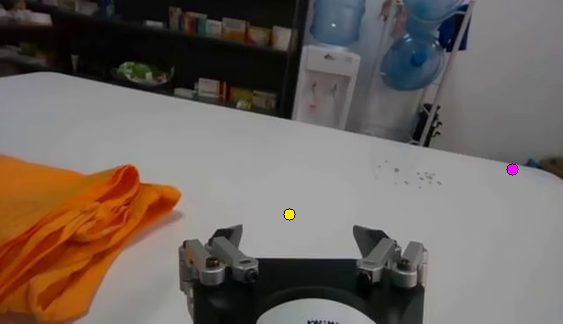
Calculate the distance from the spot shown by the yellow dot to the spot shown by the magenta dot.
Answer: ~52.2 centimetres
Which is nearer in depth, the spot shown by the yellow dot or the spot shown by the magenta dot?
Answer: The spot shown by the yellow dot
